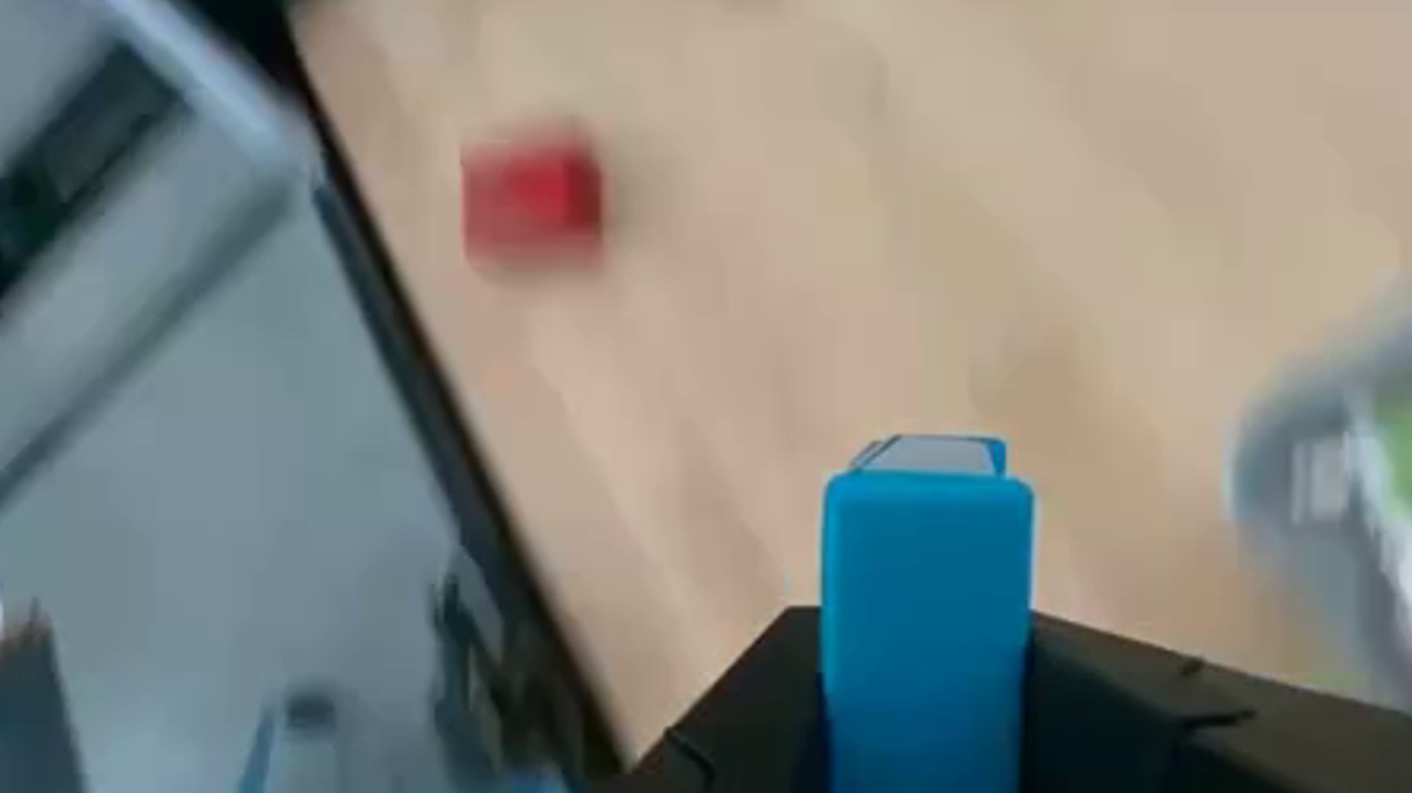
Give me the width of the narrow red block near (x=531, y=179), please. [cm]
Maybe 6 cm.
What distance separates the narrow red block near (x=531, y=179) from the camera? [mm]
The depth is 438 mm.
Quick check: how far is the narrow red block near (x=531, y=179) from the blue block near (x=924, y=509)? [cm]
My estimate is 40 cm.
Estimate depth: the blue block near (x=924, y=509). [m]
Depth: 0.08 m.
